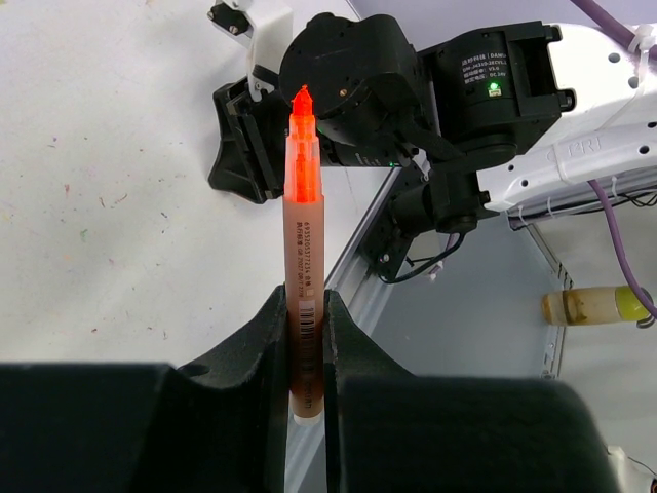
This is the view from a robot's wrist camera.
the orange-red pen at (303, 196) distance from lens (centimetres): 10.1
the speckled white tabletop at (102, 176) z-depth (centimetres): 34.4
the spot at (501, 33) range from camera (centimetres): 24.9
